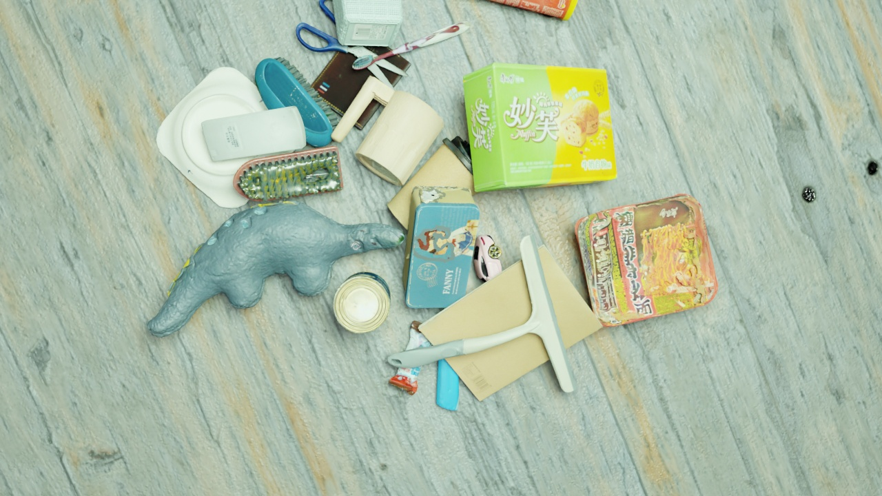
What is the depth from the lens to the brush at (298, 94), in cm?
86.7
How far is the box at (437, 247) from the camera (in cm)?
86.2
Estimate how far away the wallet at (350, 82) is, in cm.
90.5
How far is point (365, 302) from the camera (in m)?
0.829
